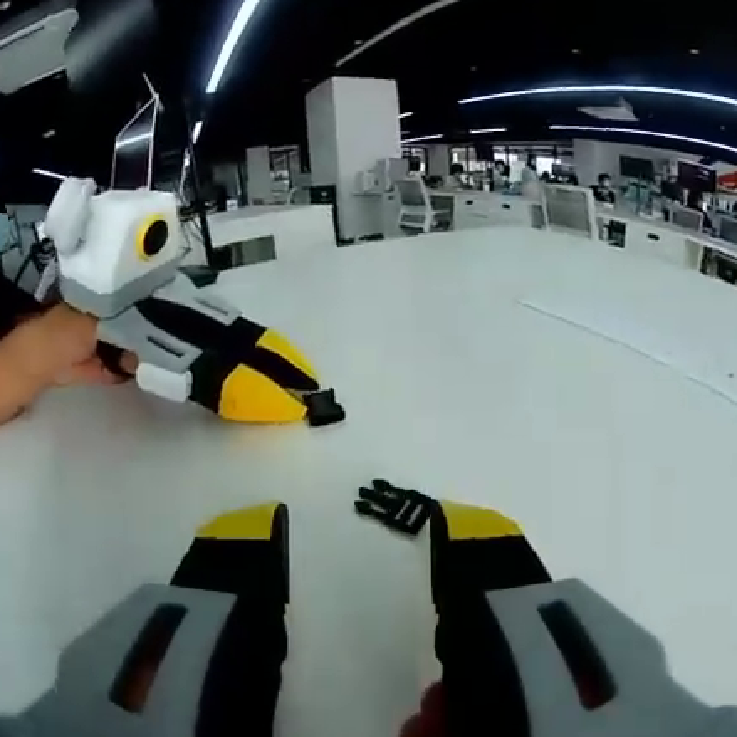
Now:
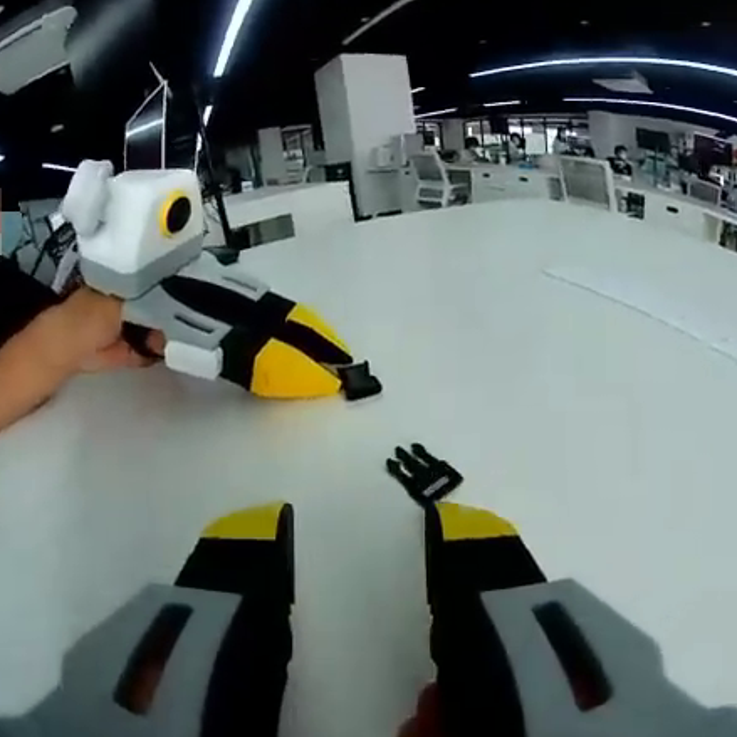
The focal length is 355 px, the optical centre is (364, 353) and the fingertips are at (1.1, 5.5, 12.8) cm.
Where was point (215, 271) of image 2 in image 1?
[189, 293]
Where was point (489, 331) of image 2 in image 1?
[462, 360]
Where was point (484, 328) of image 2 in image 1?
[457, 356]
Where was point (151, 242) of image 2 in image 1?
[128, 263]
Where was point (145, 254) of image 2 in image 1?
[121, 275]
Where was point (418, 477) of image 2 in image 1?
[390, 509]
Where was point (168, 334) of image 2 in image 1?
[140, 356]
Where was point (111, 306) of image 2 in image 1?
[87, 323]
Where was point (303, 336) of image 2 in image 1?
[271, 362]
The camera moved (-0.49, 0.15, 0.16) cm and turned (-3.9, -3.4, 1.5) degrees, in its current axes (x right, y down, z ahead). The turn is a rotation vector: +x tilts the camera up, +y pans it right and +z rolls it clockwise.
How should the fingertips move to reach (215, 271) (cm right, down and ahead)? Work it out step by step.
In image 1: (189, 293)
Lens distortion: too large to triangulate
Estimated depth ≈ 21.8 cm
Right of the camera ≈ -9.9 cm
Down from the camera ≈ -5.5 cm
Offset = (right, down, depth) - fingertips = (-9.9, -5.5, 21.8) - (1.1, 5.5, 12.8) = (-11.0, -11.0, 9.0) cm
Is that point where the fingertips would close? no
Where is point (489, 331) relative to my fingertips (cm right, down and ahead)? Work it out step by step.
In image 1: (462, 360)
Lens distortion: small
With the camera's turn undone = (462, 360) rotated by (3.9, 3.4, -1.5) degrees = (485, 333)
Shift in x = 485 - 489 = -4 px, too small to triangulate
Estimated depth ≈ 24.4 cm
Right of the camera ≈ 9.0 cm
Down from the camera ≈ -1.6 cm
Offset = (right, down, depth) - fingertips = (9.0, -1.6, 24.4) - (1.1, 5.5, 12.8) = (7.9, -7.1, 11.6) cm
Is that point where the fingertips would close? no
